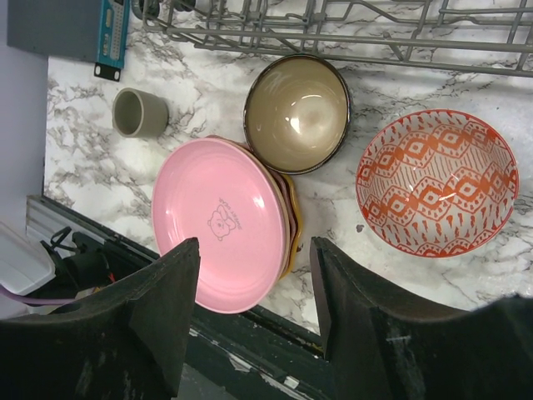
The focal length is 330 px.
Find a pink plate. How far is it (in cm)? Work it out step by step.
Location: (213, 196)
Edges: (170, 155), (268, 291)
Apparent size = √((268 - 170)² + (291 - 155)²) = 168 px
Actual size ≈ 19.4 cm
Depth = focal length × actual size / apparent size = 330 × 19.4 / 168 = 38.1 cm
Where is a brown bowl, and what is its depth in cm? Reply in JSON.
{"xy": [296, 108], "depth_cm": 35.6}
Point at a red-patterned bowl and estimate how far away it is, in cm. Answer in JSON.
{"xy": [437, 185], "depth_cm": 29.8}
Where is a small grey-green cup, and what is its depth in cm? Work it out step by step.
Location: (128, 121)
Edges: (112, 112), (167, 112)
Apparent size = 167 - 112 = 55 px
Actual size ≈ 7.6 cm
Depth = focal length × actual size / apparent size = 330 × 7.6 / 55 = 45.6 cm
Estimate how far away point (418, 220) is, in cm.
30.2
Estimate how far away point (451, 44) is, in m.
0.260
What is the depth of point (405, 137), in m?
0.290
